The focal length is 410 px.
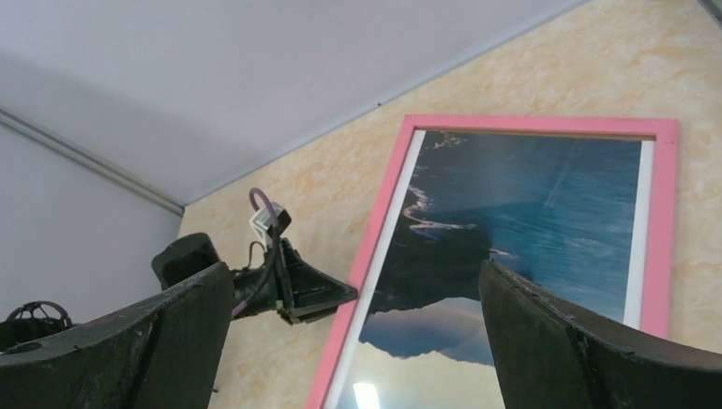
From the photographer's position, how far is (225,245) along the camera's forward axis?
2.925 ft

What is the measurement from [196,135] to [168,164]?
0.463 ft

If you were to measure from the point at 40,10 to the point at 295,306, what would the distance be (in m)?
0.664

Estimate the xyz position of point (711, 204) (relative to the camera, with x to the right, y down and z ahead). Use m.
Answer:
(0.362, 0.000, 0.409)

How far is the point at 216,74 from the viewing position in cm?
78.3

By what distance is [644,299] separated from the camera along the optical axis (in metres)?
0.400

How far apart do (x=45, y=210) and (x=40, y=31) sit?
364 mm

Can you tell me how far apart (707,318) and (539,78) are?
39.3 centimetres

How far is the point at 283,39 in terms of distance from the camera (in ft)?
2.376

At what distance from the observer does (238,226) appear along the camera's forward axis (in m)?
0.898

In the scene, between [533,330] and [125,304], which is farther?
[125,304]

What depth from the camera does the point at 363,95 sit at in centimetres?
82.1

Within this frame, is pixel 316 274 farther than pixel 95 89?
No

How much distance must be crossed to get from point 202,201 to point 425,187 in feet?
2.215

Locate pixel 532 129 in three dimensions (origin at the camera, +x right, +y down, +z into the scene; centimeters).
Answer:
(24.1, -10.5, 56.8)

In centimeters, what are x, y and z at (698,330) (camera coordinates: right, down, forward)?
(31.4, 11.8, 36.6)

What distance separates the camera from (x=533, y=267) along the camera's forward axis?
0.477 m

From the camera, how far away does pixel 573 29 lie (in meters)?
0.622

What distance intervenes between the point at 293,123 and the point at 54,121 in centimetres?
51.2

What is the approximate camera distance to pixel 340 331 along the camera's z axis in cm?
57.0

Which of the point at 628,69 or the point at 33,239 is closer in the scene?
the point at 628,69

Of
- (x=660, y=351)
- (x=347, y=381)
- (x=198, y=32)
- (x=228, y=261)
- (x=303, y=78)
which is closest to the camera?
(x=660, y=351)

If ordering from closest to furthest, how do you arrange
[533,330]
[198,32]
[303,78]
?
[533,330], [198,32], [303,78]
